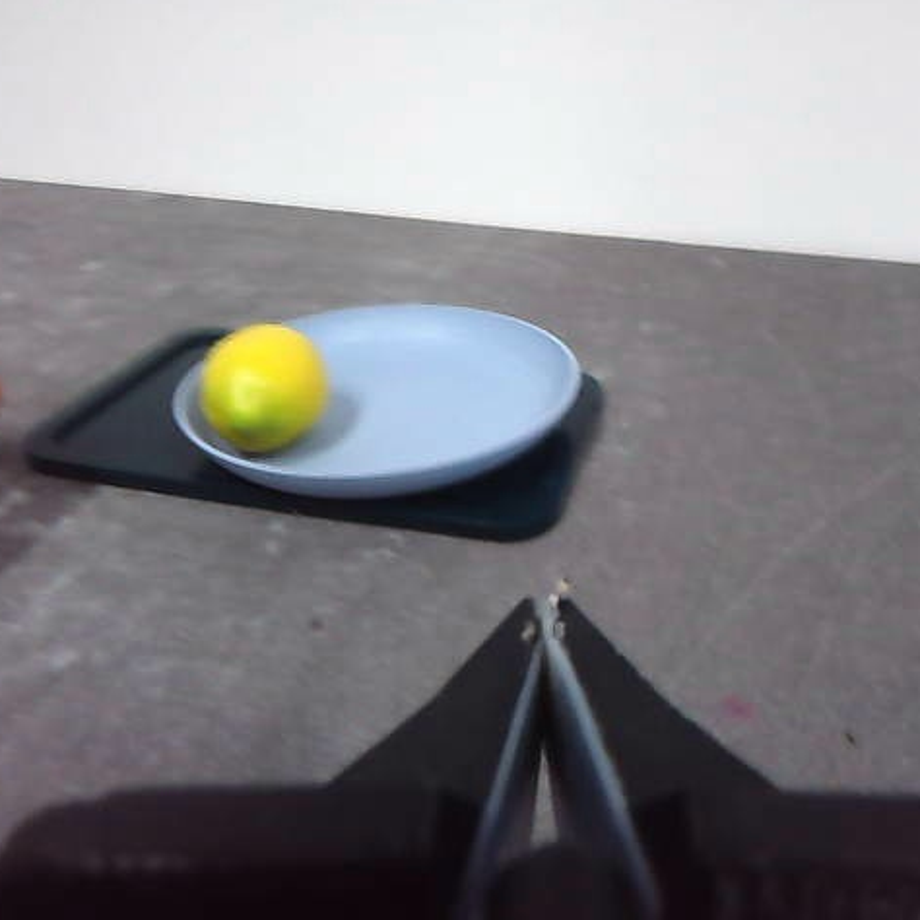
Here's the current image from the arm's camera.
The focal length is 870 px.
Operator: Please work out how wide the lemon at (264, 385) is. Measure in centimeters.
Robot: 5.8 centimeters
Operator: Between the plate at (443, 406) and the lemon at (264, 385), which is at greater depth?
Robot: the plate
